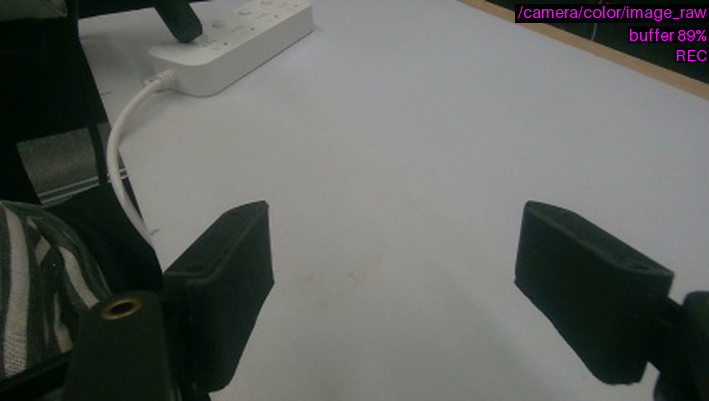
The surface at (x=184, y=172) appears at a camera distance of 26 cm.
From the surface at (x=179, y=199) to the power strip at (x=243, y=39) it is 20 cm.
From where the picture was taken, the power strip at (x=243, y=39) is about 36 cm away.
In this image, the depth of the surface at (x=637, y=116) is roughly 34 cm.
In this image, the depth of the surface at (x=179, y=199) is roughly 24 cm.
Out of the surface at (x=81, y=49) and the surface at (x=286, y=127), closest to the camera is the surface at (x=286, y=127).
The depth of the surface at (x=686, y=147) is 31 cm.
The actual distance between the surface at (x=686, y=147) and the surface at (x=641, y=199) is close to 10 cm.
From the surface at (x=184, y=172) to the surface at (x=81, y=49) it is 26 cm.
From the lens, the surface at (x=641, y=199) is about 26 cm away.
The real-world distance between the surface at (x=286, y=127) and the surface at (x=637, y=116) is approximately 33 cm.
